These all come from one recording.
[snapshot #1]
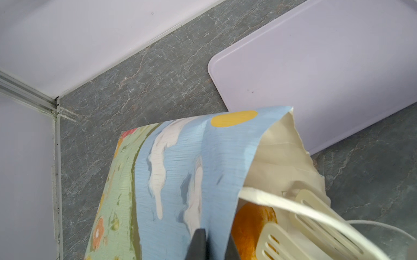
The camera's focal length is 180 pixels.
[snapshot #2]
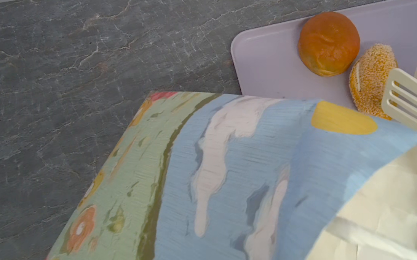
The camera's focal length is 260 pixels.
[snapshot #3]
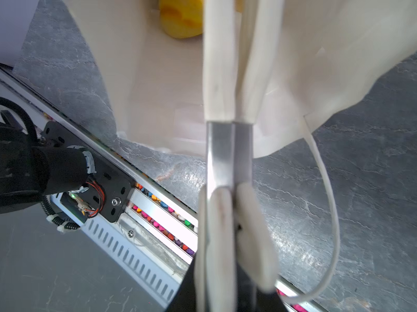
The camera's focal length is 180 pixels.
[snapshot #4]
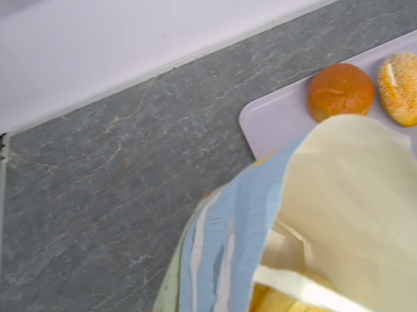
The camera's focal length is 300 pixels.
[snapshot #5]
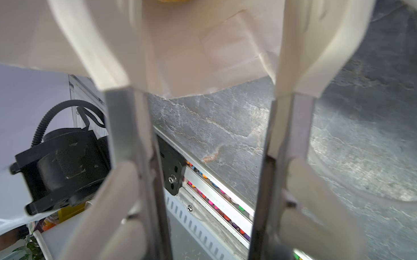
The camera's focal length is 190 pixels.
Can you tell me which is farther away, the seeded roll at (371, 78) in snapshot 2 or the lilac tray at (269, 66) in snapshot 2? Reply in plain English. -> The lilac tray, it's more distant.
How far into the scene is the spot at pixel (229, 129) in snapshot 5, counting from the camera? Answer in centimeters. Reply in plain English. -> About 22.0 centimeters from the camera.
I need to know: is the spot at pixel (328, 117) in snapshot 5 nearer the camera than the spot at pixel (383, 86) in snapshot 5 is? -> Nope
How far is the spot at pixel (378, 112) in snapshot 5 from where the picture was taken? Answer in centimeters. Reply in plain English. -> Depth: 13.2 centimeters.
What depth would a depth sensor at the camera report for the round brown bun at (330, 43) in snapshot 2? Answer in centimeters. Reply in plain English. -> I'd say 33.8 centimeters.
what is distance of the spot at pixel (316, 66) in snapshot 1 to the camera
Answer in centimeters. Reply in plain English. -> It's roughly 34.9 centimeters from the lens.
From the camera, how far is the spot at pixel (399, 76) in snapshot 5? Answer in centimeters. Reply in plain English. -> 12.0 centimeters.
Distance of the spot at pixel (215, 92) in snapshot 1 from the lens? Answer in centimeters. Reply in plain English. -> 39.4 centimeters from the camera.
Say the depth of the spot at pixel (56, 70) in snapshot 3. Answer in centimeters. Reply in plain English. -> Roughly 34.2 centimeters.
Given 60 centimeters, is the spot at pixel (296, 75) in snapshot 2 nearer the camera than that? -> Yep
